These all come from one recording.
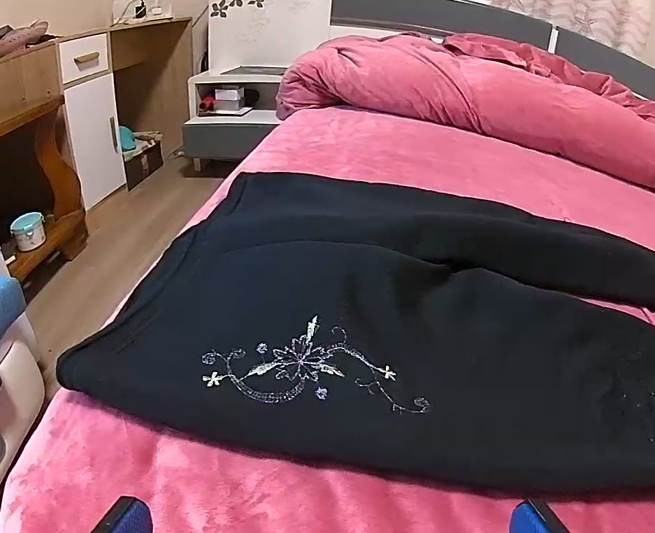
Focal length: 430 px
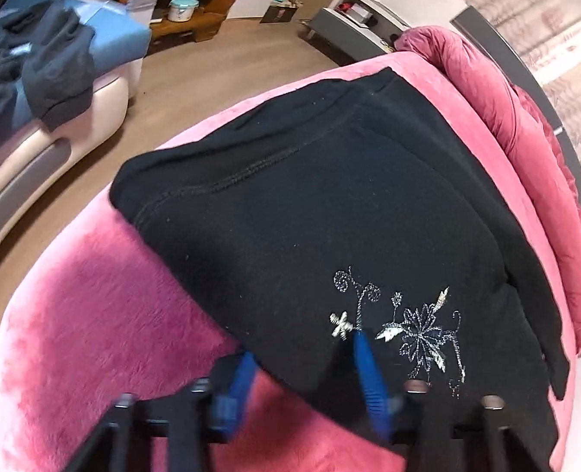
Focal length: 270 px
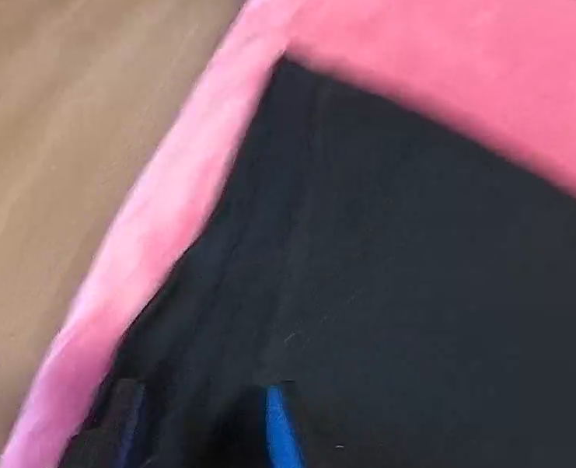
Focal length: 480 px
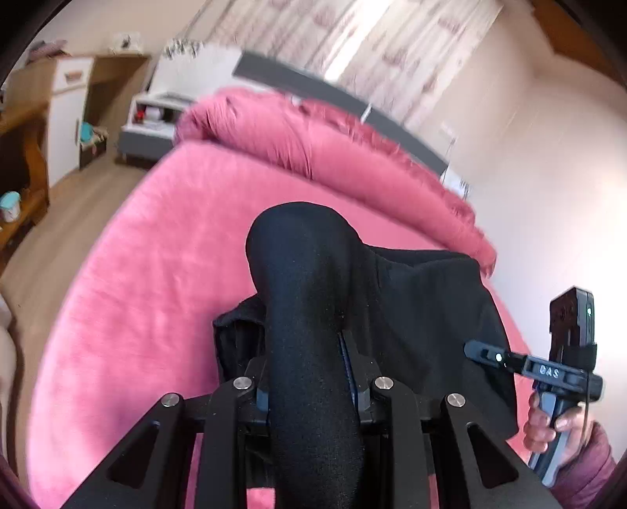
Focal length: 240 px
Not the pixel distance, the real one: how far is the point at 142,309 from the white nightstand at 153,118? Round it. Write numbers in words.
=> Fifty-five inches.
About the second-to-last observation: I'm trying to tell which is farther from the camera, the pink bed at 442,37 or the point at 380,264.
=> The pink bed at 442,37.
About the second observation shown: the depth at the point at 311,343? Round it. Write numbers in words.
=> Four inches.
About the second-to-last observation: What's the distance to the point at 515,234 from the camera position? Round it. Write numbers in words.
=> Seven inches.
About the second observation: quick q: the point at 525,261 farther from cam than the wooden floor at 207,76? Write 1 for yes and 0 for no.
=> 0
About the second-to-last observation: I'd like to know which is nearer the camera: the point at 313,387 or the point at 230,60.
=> The point at 313,387.
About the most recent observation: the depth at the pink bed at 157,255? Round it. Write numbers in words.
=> Eleven inches.
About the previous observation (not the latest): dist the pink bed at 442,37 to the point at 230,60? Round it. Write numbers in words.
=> Six inches.
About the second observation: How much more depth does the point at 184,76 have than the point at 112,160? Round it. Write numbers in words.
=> Eight inches.
